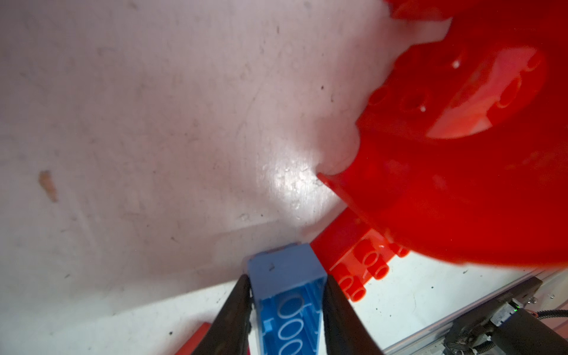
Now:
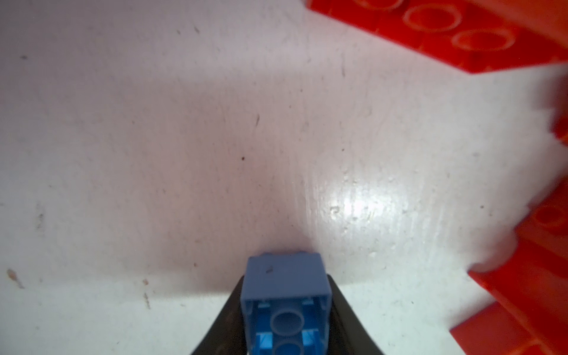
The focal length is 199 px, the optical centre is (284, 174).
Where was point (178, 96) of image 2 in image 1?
out of view
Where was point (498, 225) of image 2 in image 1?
[340, 116]
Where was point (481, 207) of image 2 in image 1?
[322, 88]
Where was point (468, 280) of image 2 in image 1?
[319, 184]
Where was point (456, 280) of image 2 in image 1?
[306, 185]
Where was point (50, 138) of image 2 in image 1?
out of view
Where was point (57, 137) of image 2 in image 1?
out of view
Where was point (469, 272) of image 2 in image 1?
[318, 174]
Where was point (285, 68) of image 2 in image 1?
out of view
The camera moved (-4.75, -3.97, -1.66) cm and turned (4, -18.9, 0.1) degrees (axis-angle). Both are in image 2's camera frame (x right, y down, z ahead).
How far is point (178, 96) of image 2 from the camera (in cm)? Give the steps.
Same point in image 1: out of view, so can't triangulate
Depth by eye ≈ 6.9 cm
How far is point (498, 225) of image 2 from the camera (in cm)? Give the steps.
Same point in image 1: (340, 116)
Lens distortion: small
Corrected for the turn = (340, 116) rotated by (-4, 18.9, -0.1) degrees = (419, 122)
Parallax in y = 122 - 225 = -103 px
Pixels from centre = 122 - 174 = -52 px
Depth = (focal length × move down - pixels from centre × move ahead) / parallax = (199 × (-3.97) - (-52) × (-1.66)) / (-103) = (-790.03 - 86.32) / (-103) = -876.35 / (-103) = 8.5 cm
